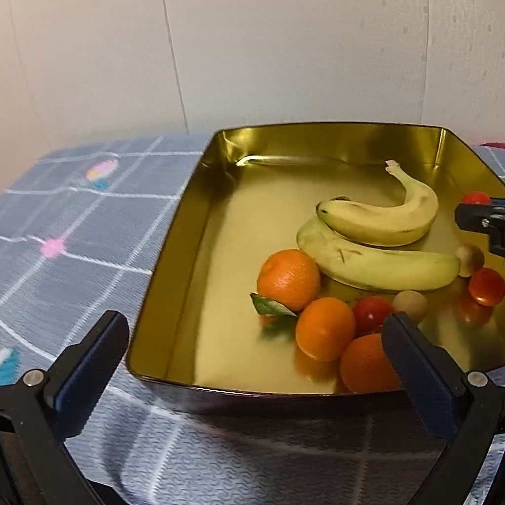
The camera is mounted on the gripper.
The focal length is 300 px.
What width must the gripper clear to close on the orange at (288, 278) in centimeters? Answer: 3.9 cm.
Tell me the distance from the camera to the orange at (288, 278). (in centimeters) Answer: 18.2 cm.
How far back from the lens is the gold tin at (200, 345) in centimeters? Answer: 18.7 cm.
